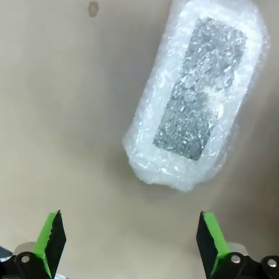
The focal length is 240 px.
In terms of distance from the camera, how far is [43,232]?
10.8 cm

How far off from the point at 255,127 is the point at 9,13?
0.944 ft

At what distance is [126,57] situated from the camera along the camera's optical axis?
0.735 feet

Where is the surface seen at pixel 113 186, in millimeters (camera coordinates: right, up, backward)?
(-29, -52, -267)

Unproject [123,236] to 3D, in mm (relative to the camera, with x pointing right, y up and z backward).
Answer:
(-19, -120, -288)

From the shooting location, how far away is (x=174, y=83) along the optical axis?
17.9cm

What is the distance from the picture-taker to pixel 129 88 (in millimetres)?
233

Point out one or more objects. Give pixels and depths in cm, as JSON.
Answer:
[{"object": "wrapped clock", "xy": [197, 94], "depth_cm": 17.9}]

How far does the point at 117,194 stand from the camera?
26.9 centimetres

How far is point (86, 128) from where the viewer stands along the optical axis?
24.9cm

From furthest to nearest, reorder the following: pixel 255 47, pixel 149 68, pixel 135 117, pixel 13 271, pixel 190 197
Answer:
pixel 190 197
pixel 149 68
pixel 135 117
pixel 255 47
pixel 13 271

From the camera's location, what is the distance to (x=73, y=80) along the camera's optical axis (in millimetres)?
234

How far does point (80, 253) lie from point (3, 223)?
0.12 m

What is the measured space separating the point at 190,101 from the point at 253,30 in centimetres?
7.6

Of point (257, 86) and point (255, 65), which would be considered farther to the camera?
point (257, 86)

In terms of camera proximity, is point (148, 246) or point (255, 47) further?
point (148, 246)

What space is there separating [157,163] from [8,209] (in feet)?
0.75

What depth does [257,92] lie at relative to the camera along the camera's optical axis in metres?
0.22
